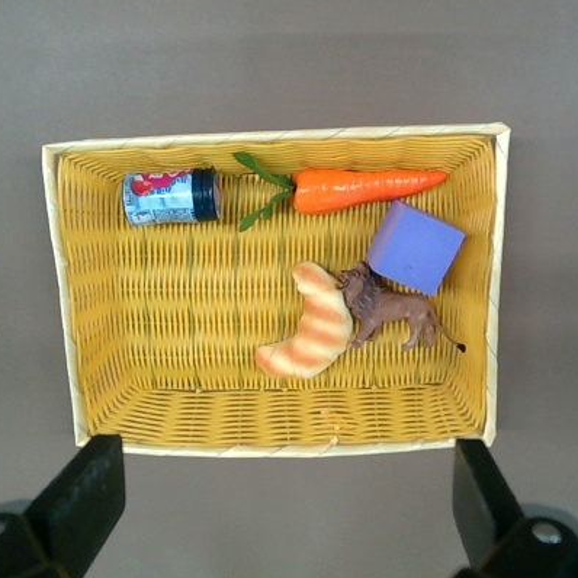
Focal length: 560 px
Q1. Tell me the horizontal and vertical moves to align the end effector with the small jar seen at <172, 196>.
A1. 12.3 centimetres to the left / 6.5 centimetres up.

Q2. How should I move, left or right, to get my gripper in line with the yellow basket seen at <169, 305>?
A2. Left.

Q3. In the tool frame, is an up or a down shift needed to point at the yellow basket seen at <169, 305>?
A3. Down.

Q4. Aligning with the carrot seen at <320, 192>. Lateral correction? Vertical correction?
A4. 0.4 centimetres to the right / 6.8 centimetres up.

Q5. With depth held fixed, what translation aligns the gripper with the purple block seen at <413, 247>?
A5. 8.3 centimetres to the right / 2.2 centimetres up.

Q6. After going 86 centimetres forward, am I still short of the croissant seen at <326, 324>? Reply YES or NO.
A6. NO.

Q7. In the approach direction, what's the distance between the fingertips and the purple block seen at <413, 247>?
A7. 32.0 centimetres.

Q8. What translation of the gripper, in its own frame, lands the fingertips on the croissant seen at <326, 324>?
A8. 0.9 centimetres to the right / 5.4 centimetres down / 35.5 centimetres forward.

